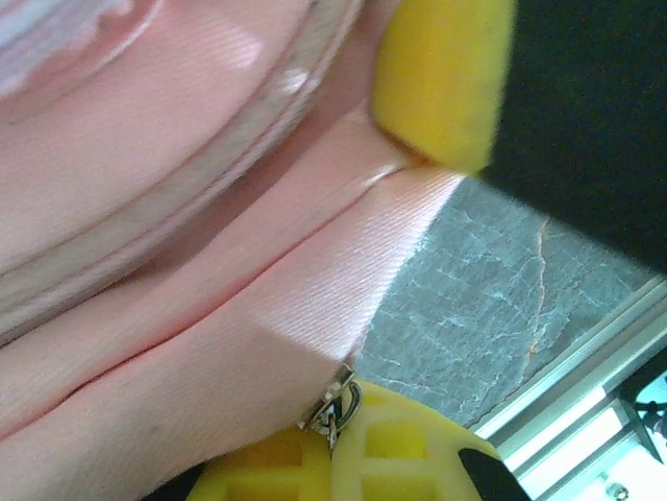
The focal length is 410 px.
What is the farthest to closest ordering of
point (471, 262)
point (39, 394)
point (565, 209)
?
1. point (471, 262)
2. point (39, 394)
3. point (565, 209)

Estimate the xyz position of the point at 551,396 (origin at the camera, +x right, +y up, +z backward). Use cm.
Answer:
(12.5, -8.1, -22.7)

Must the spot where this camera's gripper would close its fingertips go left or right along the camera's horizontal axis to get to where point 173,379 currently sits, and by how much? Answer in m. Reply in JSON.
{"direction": "left", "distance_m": 0.023}

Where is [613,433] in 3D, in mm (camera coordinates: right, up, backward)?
(174, -111, -248)

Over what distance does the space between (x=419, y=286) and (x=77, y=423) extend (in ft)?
0.511

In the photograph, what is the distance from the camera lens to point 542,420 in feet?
0.754

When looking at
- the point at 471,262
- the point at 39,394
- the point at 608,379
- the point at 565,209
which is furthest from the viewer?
the point at 608,379

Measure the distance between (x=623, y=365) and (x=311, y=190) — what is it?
0.256 metres

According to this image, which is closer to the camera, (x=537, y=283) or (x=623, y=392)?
(x=537, y=283)

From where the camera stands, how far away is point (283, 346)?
6.1 cm

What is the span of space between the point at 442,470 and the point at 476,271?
15.1cm

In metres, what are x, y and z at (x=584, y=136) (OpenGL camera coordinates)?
(0.024, 0.011, -0.038)

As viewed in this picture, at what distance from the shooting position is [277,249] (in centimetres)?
6.4

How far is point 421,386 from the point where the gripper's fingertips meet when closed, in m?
0.125

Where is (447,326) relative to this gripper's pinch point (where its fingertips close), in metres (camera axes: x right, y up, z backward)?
(0.057, -0.002, -0.107)

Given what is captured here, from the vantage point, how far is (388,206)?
2.56 inches

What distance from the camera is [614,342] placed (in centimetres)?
23.0

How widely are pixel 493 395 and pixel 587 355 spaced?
2.36 inches

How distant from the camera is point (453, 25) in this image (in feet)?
0.162

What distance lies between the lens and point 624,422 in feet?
0.815

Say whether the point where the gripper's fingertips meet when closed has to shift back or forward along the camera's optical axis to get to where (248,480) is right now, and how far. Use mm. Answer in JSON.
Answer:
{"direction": "back", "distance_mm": 35}

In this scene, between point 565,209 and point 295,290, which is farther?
point 295,290

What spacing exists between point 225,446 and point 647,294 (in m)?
0.256

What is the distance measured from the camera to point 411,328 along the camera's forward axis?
19.6 centimetres

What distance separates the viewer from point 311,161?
0.218ft

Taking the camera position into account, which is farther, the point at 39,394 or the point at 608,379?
the point at 608,379
